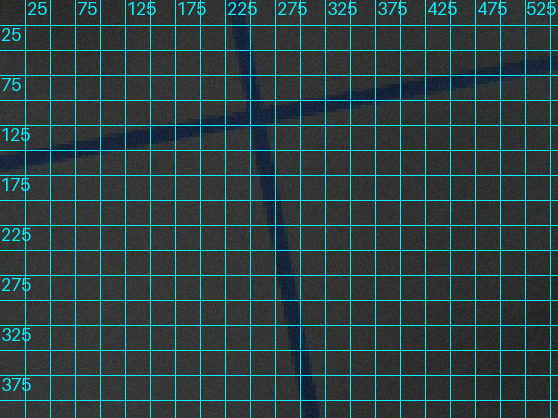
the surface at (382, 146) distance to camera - 0.353m
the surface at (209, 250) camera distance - 0.349m
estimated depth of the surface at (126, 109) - 0.345m
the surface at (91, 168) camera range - 0.344m
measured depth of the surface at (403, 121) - 0.353m
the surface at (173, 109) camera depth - 0.346m
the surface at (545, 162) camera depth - 0.358m
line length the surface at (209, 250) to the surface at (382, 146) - 0.126m
